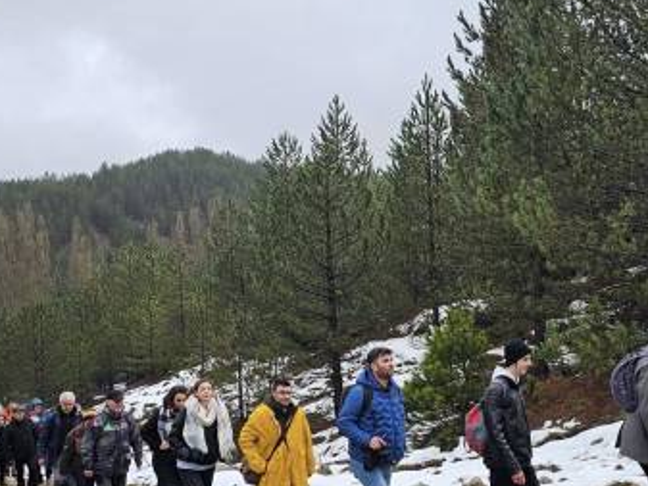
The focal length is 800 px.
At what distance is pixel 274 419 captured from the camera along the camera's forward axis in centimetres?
808

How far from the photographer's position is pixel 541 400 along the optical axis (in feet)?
49.3

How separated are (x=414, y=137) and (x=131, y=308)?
1075 inches

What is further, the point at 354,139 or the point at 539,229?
the point at 354,139

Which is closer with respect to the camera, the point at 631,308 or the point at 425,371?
the point at 631,308

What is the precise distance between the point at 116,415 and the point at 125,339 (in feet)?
125

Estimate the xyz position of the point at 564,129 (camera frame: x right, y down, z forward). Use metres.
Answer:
(4.07, -1.91, 13.43)

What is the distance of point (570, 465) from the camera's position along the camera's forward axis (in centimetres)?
1060

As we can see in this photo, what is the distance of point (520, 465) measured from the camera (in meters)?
6.44

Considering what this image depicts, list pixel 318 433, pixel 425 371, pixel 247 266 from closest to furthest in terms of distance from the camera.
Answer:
pixel 425 371
pixel 318 433
pixel 247 266

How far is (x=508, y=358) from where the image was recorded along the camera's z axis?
668 centimetres

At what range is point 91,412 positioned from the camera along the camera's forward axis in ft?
42.6

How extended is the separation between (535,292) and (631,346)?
155 inches

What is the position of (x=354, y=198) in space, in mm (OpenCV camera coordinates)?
(918, -1229, 23113)

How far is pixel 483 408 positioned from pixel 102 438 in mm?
7348

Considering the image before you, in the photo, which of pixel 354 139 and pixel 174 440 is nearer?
pixel 174 440

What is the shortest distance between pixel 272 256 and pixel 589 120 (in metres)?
12.7

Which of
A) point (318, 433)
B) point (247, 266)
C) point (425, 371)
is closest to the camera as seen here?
point (425, 371)

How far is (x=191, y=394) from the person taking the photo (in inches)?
392

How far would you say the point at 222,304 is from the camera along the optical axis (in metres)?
34.1

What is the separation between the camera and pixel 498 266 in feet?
52.1

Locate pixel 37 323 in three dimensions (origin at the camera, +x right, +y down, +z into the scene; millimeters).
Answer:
(-18219, 5308, 53432)

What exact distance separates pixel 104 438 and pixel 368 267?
12.1 metres
